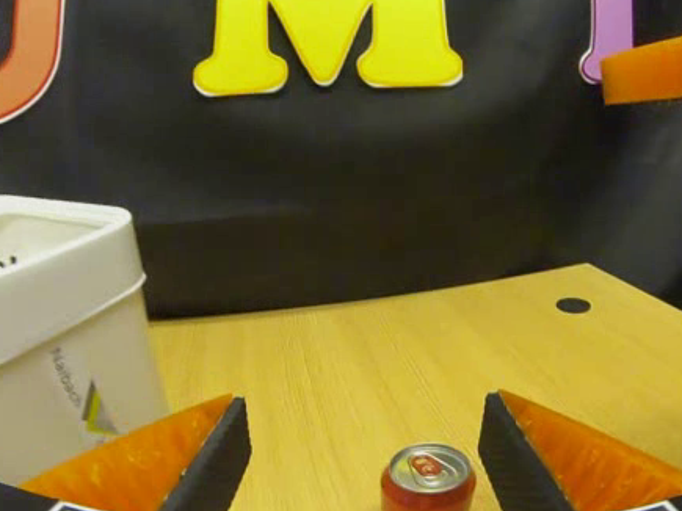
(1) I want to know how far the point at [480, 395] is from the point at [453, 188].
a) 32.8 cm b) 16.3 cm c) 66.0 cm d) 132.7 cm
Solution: a) 32.8 cm
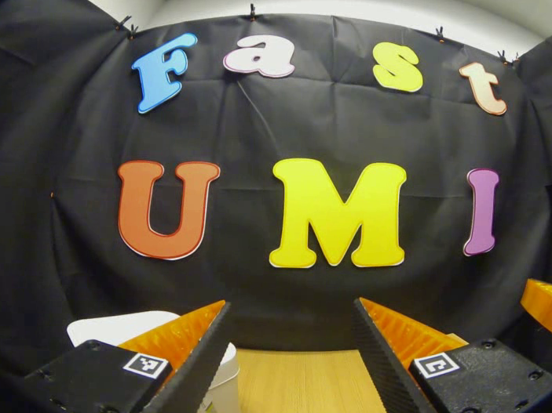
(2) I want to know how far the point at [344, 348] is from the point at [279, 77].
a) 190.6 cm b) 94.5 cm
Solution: b) 94.5 cm
